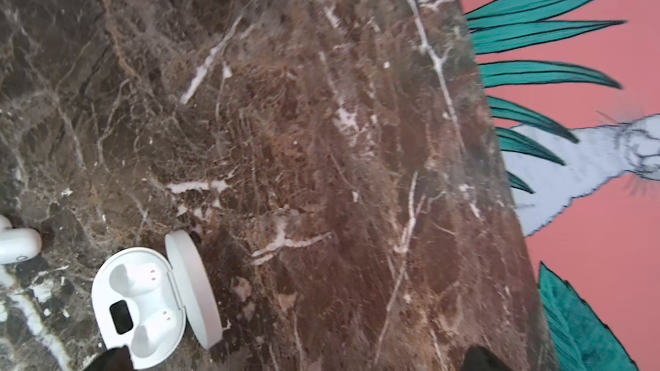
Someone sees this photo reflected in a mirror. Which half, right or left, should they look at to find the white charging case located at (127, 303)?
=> right
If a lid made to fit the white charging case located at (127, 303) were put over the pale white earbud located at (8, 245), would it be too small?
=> no
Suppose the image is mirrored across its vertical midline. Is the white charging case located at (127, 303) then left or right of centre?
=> right
